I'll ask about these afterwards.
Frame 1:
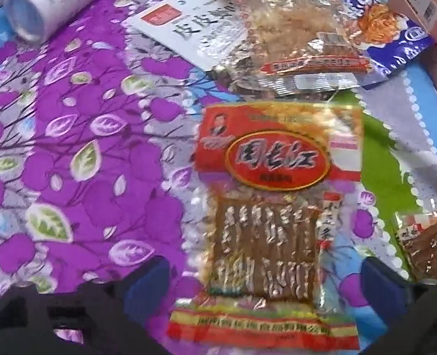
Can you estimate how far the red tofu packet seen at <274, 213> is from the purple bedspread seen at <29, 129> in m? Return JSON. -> {"value_m": 0.171}
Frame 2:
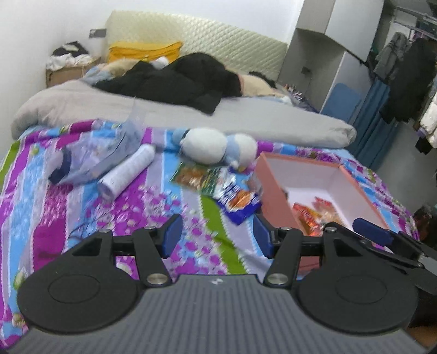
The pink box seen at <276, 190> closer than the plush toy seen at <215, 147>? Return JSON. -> {"value": true}
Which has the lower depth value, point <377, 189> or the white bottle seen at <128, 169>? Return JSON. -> {"value": "white bottle seen at <128, 169>"}
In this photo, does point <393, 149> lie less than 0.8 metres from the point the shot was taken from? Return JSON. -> {"value": false}
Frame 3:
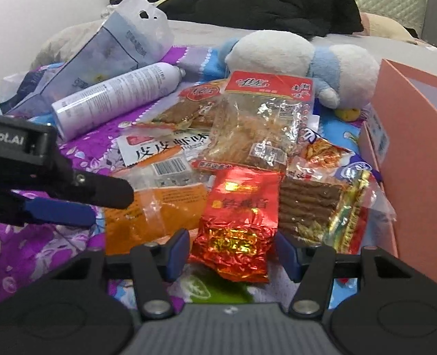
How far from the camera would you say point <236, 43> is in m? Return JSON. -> {"value_m": 0.379}
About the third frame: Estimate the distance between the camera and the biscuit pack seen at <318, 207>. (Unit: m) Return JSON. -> {"value_m": 0.184}
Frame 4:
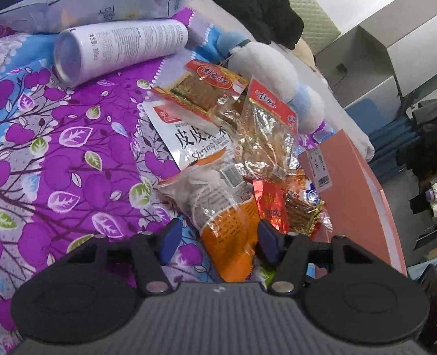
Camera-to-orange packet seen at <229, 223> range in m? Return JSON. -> {"value_m": 0.177}
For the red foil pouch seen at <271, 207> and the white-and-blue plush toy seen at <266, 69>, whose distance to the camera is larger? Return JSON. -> {"value": "white-and-blue plush toy"}
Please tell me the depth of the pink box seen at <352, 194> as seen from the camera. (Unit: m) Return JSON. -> {"value_m": 0.278}
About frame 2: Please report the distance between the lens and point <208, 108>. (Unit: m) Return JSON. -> {"value_m": 0.841}
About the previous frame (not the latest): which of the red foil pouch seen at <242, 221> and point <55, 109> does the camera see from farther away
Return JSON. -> {"value": "point <55, 109>"}
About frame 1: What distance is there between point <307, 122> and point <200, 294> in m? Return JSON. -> {"value_m": 0.097}
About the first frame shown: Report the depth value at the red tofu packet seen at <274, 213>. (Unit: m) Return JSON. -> {"value_m": 0.151}
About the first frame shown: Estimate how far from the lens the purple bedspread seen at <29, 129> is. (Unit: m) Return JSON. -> {"value_m": 0.213}
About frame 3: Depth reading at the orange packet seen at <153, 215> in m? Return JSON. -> {"value_m": 0.182}
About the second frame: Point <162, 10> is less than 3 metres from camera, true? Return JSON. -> {"value": true}
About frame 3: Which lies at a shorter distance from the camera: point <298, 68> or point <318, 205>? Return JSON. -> {"value": "point <318, 205>"}
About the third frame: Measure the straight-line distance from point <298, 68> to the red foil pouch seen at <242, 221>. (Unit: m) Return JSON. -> {"value_m": 0.236}
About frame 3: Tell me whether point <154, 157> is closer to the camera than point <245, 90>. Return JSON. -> {"value": true}
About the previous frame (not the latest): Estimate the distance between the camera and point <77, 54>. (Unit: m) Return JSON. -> {"value_m": 0.276}
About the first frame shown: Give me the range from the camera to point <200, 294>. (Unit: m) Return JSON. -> {"value_m": 0.168}
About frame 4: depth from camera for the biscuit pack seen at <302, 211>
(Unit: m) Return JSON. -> {"value_m": 0.277}
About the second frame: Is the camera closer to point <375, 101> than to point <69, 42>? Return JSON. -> {"value": false}
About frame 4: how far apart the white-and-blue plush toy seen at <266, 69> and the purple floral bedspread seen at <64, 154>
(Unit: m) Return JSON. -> {"value_m": 0.304}
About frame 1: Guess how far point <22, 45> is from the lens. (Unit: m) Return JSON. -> {"value_m": 0.275}
